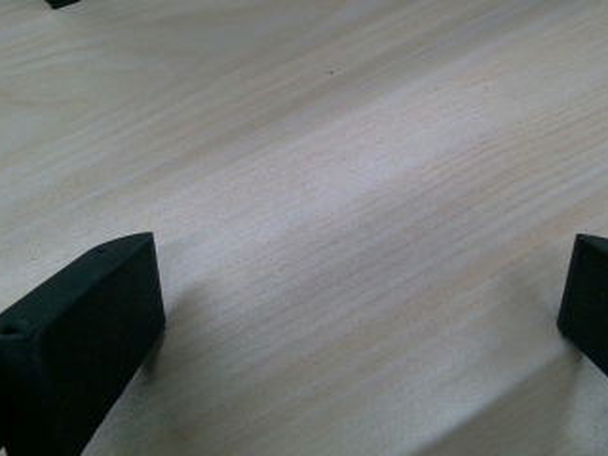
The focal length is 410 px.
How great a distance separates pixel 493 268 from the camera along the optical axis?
155mm

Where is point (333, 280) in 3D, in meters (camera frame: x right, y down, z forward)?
(0.011, 0.020, 0.154)

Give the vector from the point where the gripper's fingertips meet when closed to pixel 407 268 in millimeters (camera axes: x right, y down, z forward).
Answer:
(24, 9, 44)

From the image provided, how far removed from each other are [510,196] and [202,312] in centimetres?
13.3

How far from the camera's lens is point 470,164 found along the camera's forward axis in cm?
17.7

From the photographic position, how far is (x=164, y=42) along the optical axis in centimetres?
21.5

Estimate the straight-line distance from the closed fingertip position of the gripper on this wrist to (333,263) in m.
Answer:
0.046

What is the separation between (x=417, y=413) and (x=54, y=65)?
0.225m

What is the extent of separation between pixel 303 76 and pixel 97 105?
0.097m

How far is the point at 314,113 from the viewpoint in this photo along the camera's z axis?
0.191 m

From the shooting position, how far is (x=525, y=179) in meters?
0.173

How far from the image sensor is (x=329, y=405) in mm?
134

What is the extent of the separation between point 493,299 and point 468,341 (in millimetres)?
19

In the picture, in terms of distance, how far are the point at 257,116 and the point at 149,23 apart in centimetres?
8.9

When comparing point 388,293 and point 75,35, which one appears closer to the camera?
point 388,293

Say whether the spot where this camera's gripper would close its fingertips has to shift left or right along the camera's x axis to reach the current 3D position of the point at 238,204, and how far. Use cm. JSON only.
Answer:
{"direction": "left", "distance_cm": 4.2}

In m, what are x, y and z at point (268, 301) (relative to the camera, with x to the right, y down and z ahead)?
(-0.013, 0.027, 0.151)

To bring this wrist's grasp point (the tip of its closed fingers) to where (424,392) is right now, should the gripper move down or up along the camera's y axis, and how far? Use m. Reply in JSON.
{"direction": "down", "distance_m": 0.048}

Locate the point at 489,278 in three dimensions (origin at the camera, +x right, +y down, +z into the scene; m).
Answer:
(0.070, 0.019, 0.153)

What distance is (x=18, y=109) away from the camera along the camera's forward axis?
0.632 ft

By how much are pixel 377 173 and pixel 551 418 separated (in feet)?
0.359

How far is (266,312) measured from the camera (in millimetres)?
149

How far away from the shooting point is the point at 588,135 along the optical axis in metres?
0.182

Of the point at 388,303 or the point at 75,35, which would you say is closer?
the point at 388,303

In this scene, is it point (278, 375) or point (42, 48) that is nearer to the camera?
point (278, 375)
